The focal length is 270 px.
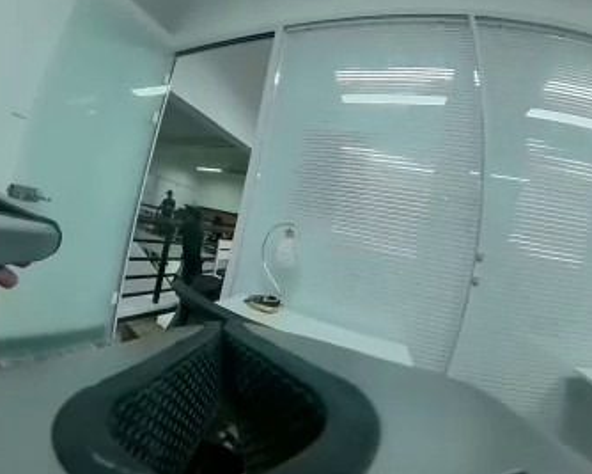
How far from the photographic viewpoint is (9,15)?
532 millimetres

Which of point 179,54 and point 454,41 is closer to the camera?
point 454,41

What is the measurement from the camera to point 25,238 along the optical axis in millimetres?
115

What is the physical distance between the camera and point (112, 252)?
1.58m

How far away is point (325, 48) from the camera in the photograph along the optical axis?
4.315 feet

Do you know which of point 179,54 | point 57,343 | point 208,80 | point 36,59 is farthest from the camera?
point 208,80

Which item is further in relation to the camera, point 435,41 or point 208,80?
point 208,80

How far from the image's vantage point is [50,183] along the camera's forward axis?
3.468 feet

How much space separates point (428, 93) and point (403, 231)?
660 mm

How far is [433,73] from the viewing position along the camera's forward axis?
1.15m

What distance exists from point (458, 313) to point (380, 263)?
1.280 feet

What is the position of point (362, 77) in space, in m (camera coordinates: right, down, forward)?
(0.381, -0.796, 1.258)

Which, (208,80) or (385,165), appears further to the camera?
(208,80)

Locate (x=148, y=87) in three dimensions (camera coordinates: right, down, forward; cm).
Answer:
(-100.4, -104.2, 148.6)

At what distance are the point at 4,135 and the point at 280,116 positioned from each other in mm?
1504

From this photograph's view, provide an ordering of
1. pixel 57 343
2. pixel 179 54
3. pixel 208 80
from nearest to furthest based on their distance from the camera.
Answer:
pixel 57 343 → pixel 179 54 → pixel 208 80

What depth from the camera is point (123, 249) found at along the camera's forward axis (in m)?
1.66

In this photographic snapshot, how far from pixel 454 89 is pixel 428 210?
0.58m

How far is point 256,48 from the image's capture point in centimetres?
173.2

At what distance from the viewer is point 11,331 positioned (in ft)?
3.22

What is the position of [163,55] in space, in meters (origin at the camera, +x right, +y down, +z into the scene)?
(-0.923, -1.338, 1.521)

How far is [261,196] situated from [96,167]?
41.63 inches

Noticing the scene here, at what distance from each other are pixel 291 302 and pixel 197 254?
54.88 inches
